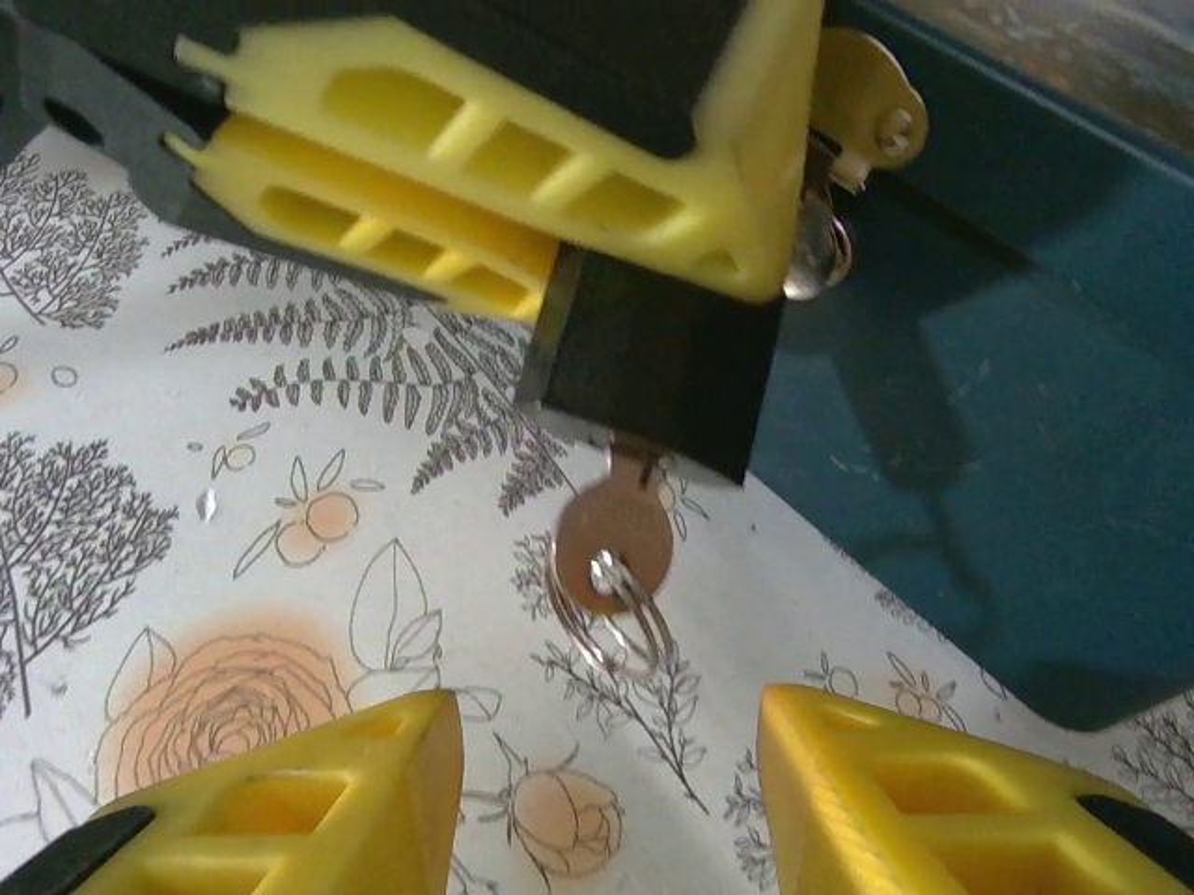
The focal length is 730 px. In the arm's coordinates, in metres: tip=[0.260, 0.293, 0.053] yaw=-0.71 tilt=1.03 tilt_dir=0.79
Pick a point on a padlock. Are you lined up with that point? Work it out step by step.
Padlock: pixel (653, 364)
Where the gripper would land if it went straight down: (585, 778)
Offset right in the image ≈ 0.001 m
Offset up in the image ≈ 0.030 m
Image right, in the arm's axes = (cos(yaw), sin(yaw)) = (cos(-0.71), sin(-0.71)) = (0.758, -0.652)
Image up, in the arm's axes = (-sin(yaw), cos(yaw)) = (0.652, 0.758)
Move = offset right × image right + offset up × image up = 0.001 × (0.758, -0.652) + 0.030 × (0.652, 0.758) = (0.020, 0.022) m
Goal = tip + move = (0.260, 0.293) + (0.020, 0.022) = (0.280, 0.315) m
Distance to move = √(0.020² + 0.022²) = 0.030 m
Lined up (within 0.02 m)? 0.030 ≥ 0.02, so no
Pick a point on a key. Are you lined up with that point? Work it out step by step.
Key: pixel (612, 541)
Where the gripper would land if it went straight down: (585, 778)
Offset right in the image ≈ -0.002 m
Offset up in the image ≈ 0.016 m
Image right, in the arm's axes = (cos(yaw), sin(yaw)) = (cos(-0.71), sin(-0.71)) = (0.758, -0.652)
Image up, in the arm's axes = (-sin(yaw), cos(yaw)) = (0.652, 0.758)
Move = offset right × image right + offset up × image up = -0.002 × (0.758, -0.652) + 0.016 × (0.652, 0.758) = (0.009, 0.013) m
Goal = tip + move = (0.260, 0.293) + (0.009, 0.013) = (0.269, 0.306) m
Distance to move = √(0.009² + 0.013²) = 0.016 m
Lined up (within 0.02 m)? 0.016 < 0.02, so yes
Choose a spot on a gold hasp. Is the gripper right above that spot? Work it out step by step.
Gold hasp: pixel (859, 103)
Where the gripper would land if it went straight down: (585, 778)
Offset right in the image ≈ 0.024 m
Offset up in the image ≈ 0.058 m
Image right, in the arm's axes = (cos(yaw), sin(yaw)) = (cos(-0.71), sin(-0.71)) = (0.758, -0.652)
Image up, in the arm's axes = (-sin(yaw), cos(yaw)) = (0.652, 0.758)
Move = offset right × image right + offset up × image up = 0.024 × (0.758, -0.652) + 0.058 × (0.652, 0.758) = (0.056, 0.028) m
Goal = tip + move = (0.260, 0.293) + (0.056, 0.028) = (0.316, 0.321) m
Distance to move = √(0.056² + 0.028²) = 0.063 m
Lined up (within 0.02 m)? 0.063 ≥ 0.02, so no
